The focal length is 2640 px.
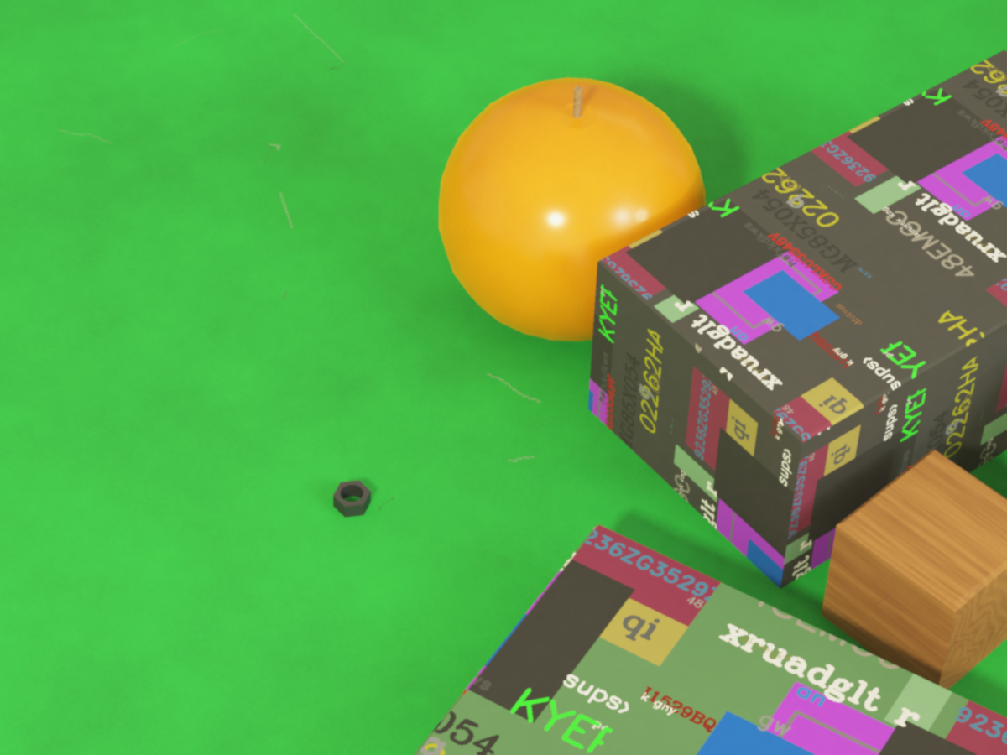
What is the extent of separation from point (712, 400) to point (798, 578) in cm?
6.1

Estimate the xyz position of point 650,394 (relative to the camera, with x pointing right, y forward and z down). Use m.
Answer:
(0.043, 0.765, 0.005)

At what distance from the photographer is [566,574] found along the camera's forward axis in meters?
0.722

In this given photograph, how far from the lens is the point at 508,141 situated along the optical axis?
2.558ft

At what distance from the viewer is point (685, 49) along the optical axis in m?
0.924

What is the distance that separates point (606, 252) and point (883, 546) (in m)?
0.125

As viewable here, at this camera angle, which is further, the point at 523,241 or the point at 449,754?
the point at 523,241

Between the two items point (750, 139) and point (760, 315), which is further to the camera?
point (750, 139)

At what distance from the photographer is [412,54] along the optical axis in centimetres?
91.9

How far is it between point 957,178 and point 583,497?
0.480 feet

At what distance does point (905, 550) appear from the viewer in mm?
711

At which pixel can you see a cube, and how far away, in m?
(924, 571), 0.706 m

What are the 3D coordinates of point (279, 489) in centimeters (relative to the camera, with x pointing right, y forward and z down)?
(-6.6, 77.7, 3.3)

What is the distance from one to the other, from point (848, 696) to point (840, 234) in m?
0.144

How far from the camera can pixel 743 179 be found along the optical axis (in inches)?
34.53

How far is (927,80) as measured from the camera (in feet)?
3.002

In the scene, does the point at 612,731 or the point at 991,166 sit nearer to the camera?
the point at 612,731

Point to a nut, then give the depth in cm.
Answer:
(352, 491), 77.4 cm

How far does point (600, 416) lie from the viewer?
79.7 centimetres
